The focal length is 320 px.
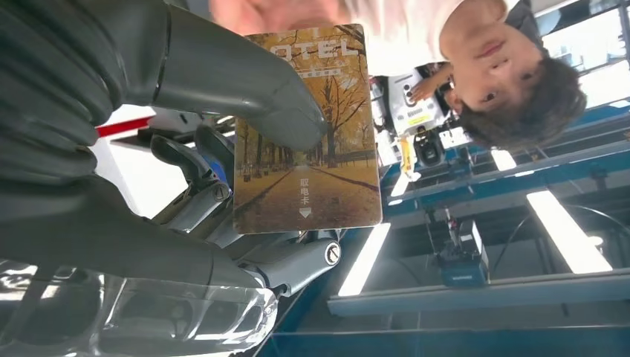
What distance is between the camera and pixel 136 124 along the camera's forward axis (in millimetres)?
1528

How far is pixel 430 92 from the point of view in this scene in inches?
79.98

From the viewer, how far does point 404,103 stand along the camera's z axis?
80.71 inches

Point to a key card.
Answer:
(319, 190)
